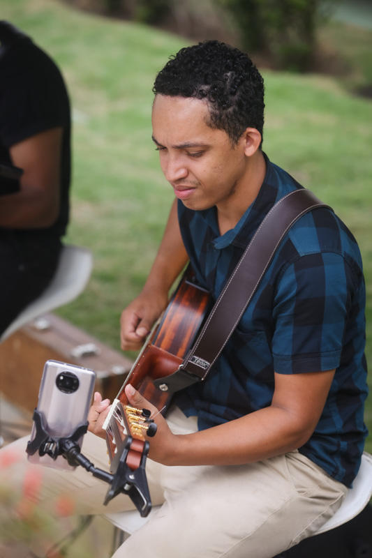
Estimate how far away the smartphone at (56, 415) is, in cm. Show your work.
Edges: (72, 365), (50, 467)
Actual span across the line of sight: about 15.7 cm
Apparent span = sqrt((72 - 50)^2 + (467 - 365)^2) = 104 px
Focal length: about 2150 px
Distance = focal length * actual span / apparent span = 2150 * 15.7 / 104 = 324.6 cm
